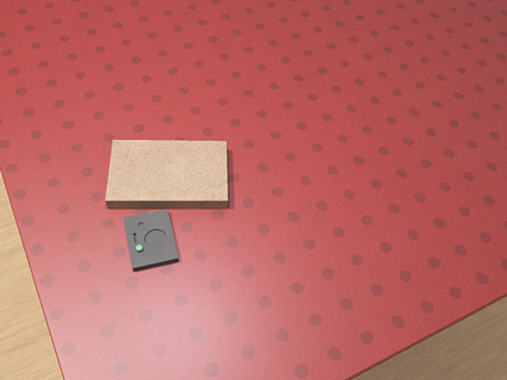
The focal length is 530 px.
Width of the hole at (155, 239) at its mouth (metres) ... 0.037
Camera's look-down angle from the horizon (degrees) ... 56
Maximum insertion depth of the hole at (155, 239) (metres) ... 0.004
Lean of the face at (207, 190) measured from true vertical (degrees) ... 90
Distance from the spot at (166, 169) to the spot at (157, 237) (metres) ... 0.124
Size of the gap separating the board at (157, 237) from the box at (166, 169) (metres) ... 0.007
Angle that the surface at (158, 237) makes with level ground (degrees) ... 0
